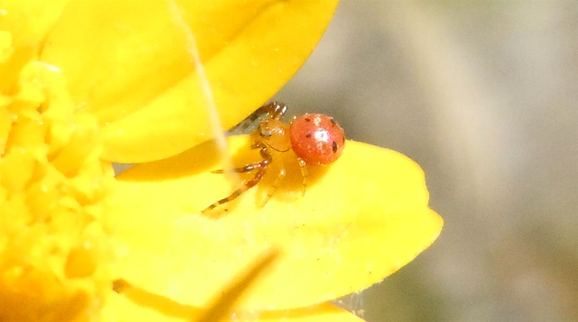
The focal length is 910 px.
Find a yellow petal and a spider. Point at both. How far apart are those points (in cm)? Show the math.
Yellow petal: at (305, 228), depth ≈ 3.7 cm
Spider: at (285, 139), depth ≈ 4.0 cm
Difference in the image plane ≈ 0.4 cm
Depth difference = 4.0 − 3.7 = 0.3 cm
Distance = √(difference in the image plane² + depth difference²) = √(0.4² + 0.3²) = 0.5 cm
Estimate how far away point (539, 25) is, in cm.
5.1
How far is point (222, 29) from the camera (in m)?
0.03
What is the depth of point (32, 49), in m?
0.03
